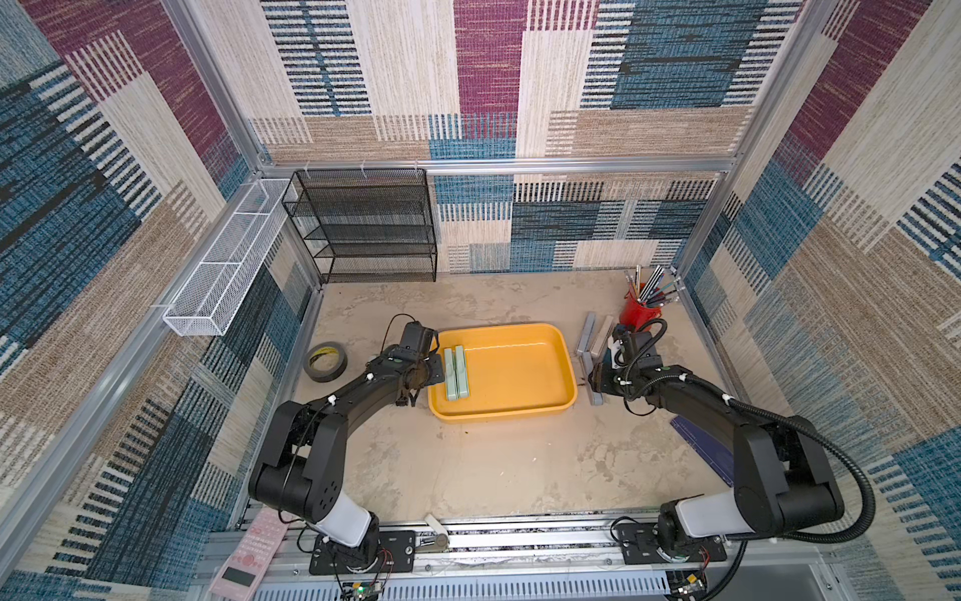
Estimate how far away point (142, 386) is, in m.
0.631
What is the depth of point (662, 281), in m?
1.023
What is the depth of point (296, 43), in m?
0.756
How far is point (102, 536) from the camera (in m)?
0.560
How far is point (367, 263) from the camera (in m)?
1.222
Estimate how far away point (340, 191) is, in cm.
102.6
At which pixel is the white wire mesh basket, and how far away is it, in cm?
(209, 299), 72.1 cm
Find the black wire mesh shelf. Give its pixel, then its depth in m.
(355, 225), 1.110 m
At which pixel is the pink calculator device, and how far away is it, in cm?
(248, 563), 73.0 cm
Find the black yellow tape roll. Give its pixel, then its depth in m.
(324, 363), 1.031 m
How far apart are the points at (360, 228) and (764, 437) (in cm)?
104.9
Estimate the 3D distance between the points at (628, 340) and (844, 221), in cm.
43.4
